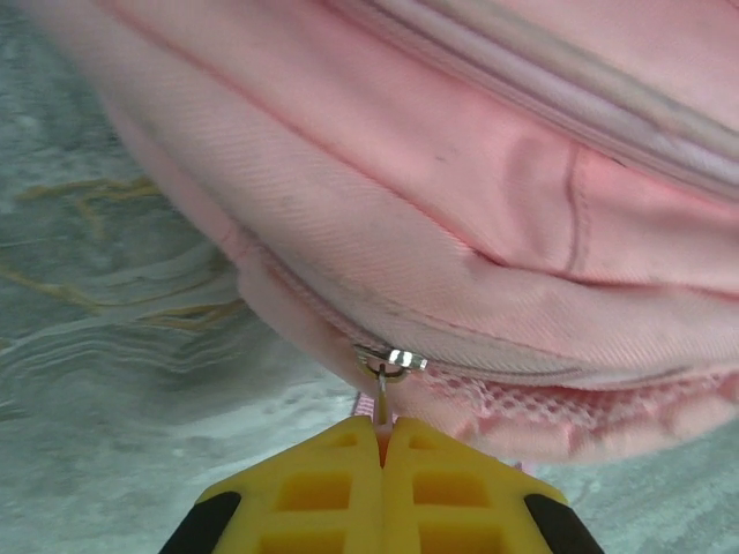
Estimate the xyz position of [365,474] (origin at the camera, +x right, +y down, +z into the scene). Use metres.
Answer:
(-0.001, 0.030, 0.069)

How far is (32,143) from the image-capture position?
0.117m

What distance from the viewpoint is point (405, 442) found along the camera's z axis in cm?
7.9

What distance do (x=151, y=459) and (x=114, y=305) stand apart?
45 mm

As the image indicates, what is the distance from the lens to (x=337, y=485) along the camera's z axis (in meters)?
0.071

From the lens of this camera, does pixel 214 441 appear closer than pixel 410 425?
No

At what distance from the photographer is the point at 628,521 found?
0.177 meters

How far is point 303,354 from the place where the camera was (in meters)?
0.138

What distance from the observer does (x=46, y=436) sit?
119 mm

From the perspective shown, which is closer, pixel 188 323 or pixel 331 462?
pixel 331 462

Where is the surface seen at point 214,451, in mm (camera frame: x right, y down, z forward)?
(-47, 51, 131)

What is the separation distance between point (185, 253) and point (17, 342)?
0.047 meters

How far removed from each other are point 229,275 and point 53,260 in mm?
45

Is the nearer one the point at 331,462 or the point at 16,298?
the point at 331,462

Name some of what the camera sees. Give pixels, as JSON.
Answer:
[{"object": "silver zip slider", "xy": [392, 360]}]

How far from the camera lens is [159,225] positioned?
0.126m

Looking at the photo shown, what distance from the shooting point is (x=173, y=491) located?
0.128m

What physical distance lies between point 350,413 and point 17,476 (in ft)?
0.294
